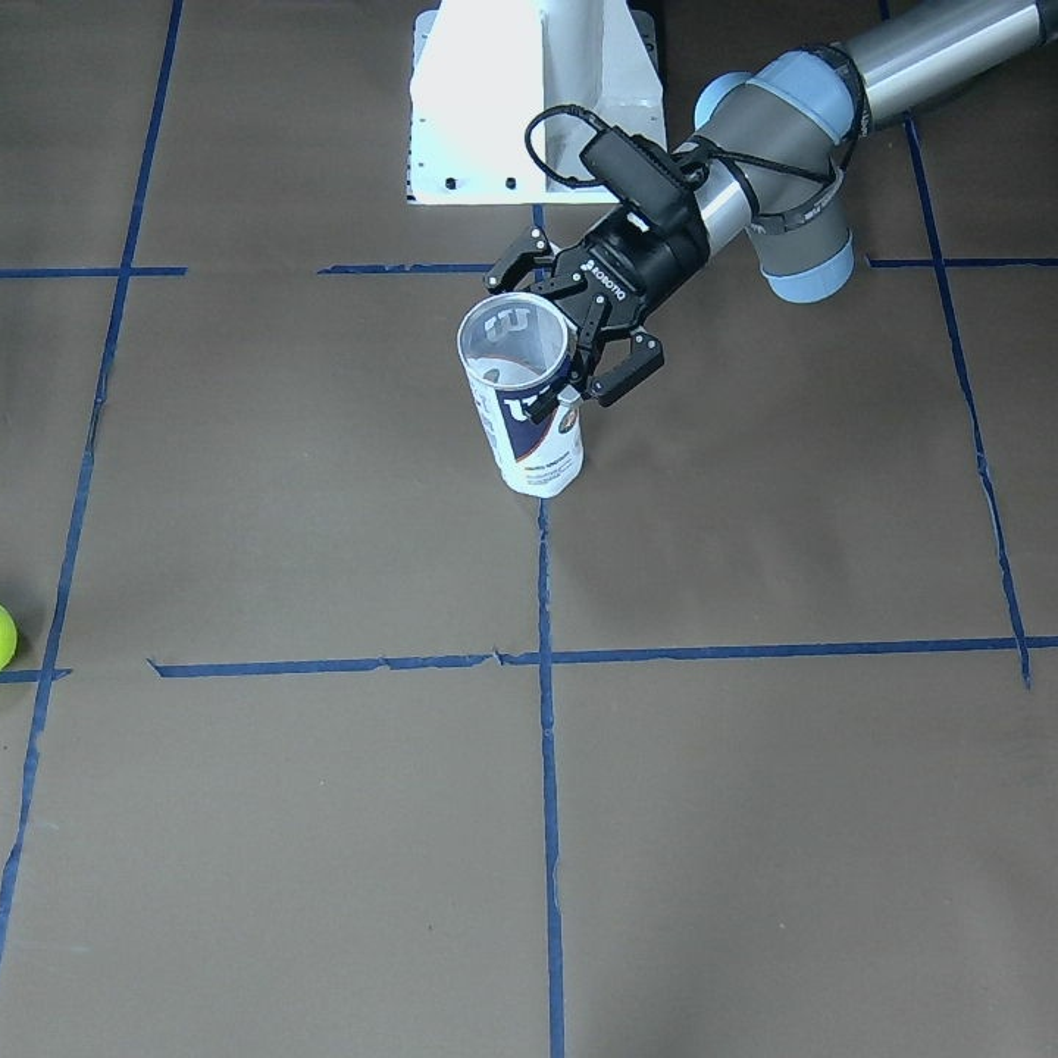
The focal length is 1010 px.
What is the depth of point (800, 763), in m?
0.807
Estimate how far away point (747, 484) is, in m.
0.915
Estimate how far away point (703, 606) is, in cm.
85.4
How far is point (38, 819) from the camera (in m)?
0.766
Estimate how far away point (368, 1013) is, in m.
0.725
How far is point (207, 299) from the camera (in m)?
0.964
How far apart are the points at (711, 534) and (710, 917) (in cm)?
31.4
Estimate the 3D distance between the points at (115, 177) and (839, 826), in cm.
92.2
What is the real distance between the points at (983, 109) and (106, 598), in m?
1.014
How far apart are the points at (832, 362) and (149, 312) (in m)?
0.648
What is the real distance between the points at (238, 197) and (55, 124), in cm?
22.0
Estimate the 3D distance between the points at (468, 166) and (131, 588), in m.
0.521
